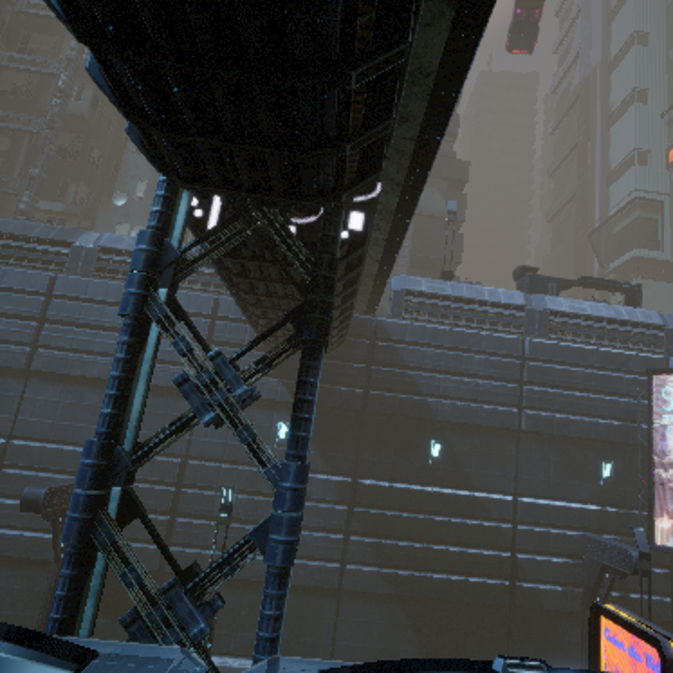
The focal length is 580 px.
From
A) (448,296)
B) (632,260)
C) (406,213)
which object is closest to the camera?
(406,213)

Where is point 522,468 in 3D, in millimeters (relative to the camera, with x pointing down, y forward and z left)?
(4861, 21635, -7097)

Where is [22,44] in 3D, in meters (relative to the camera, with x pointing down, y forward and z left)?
(-19.25, 38.29, 20.24)

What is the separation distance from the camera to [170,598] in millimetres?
7951

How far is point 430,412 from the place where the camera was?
2174 centimetres

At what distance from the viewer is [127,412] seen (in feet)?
28.3

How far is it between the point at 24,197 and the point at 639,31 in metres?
50.9

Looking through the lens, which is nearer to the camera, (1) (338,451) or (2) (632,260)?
(1) (338,451)

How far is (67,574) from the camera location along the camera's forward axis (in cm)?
798

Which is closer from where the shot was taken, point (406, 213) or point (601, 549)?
point (406, 213)

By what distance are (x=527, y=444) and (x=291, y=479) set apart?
52.4 ft

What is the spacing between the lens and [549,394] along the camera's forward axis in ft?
71.9

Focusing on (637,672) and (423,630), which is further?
(423,630)

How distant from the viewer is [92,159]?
39909 millimetres

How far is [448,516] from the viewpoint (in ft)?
69.9

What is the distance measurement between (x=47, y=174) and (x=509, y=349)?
3170 centimetres

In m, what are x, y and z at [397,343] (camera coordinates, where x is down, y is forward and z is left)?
(0.19, 22.40, -2.50)

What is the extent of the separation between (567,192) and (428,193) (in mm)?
29379

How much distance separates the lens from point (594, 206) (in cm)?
5236

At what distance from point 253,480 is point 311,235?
12641 millimetres

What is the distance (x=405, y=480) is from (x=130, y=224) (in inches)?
947

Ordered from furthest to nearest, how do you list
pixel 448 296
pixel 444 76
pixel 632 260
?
pixel 632 260 → pixel 448 296 → pixel 444 76

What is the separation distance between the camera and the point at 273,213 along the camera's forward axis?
9.09m
